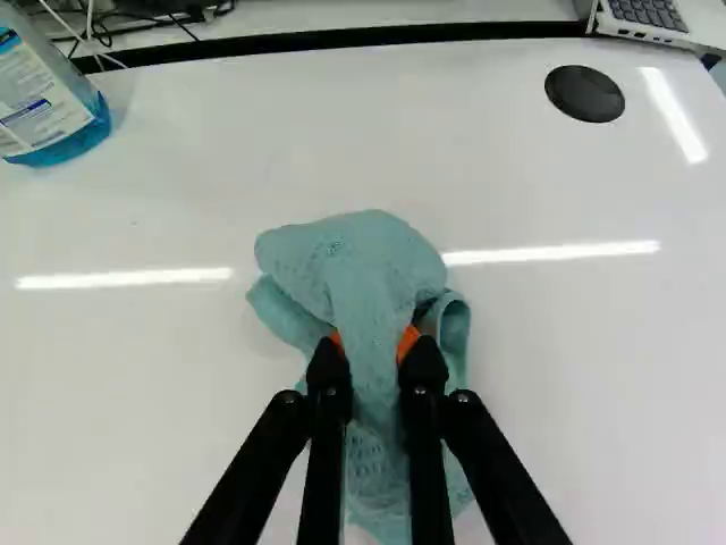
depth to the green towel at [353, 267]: 0.125 m
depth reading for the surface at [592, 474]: 0.181 m
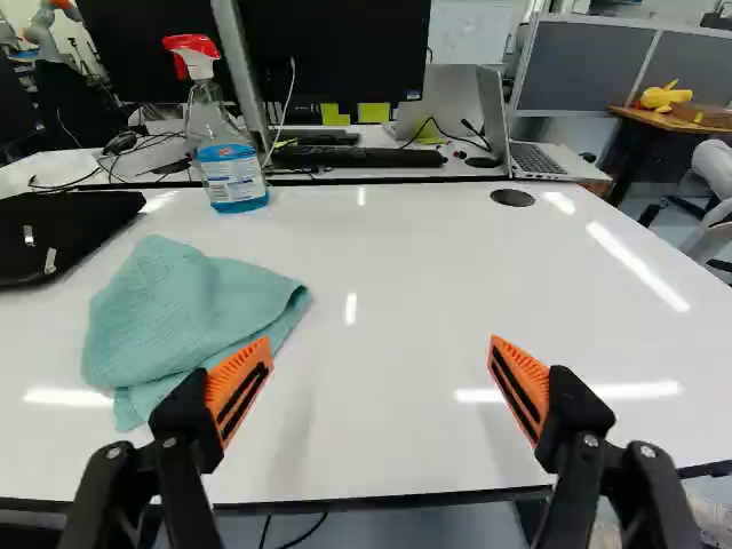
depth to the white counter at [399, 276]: 0.379 m
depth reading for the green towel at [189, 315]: 0.280 m
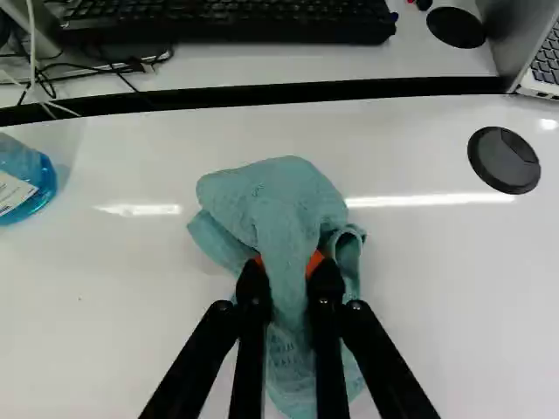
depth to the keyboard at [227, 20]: 0.250 m
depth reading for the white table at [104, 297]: 0.199 m
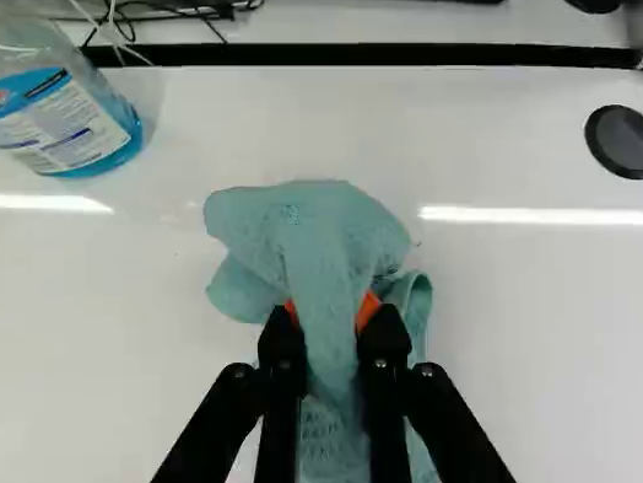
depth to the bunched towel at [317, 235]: 0.119 m
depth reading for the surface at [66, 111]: 0.235 m
